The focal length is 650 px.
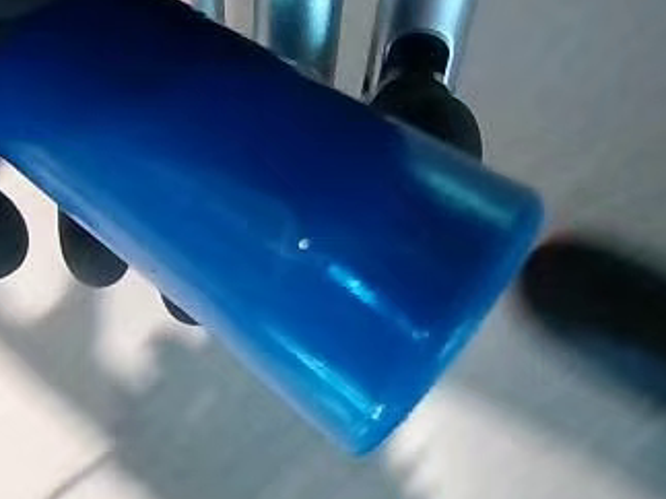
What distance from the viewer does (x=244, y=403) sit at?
41.2cm

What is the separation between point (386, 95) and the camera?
137 mm

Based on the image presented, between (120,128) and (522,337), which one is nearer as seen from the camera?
(120,128)

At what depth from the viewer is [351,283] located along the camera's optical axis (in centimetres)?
7.6

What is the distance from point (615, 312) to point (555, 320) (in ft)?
0.106

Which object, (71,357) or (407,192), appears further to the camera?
(71,357)

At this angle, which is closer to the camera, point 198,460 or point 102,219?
point 102,219

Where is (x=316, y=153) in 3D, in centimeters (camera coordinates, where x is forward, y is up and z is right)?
(8.2, 1.2, -0.2)

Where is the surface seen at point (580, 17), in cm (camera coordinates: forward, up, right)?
(43.0, 14.1, 14.6)

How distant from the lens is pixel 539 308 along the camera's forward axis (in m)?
0.421

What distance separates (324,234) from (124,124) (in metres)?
0.031

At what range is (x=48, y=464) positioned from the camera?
407 mm

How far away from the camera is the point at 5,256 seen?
0.350 feet

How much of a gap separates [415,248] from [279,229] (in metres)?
0.016

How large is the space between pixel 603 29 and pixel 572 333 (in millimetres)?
183

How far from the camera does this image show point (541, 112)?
427 mm

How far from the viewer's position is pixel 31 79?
8.6cm
